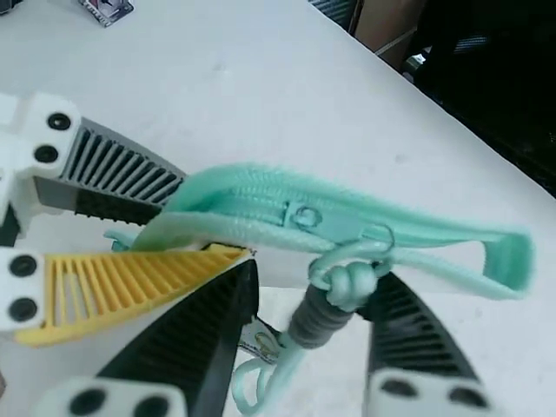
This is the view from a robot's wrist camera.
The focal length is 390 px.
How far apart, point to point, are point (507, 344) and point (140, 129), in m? 0.368 m
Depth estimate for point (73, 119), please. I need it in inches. 4.5 in
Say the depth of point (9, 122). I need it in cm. 10.5 cm
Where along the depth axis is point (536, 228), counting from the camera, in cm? 39.6 cm
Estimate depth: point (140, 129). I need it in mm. 359 mm
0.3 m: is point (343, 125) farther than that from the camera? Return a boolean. true
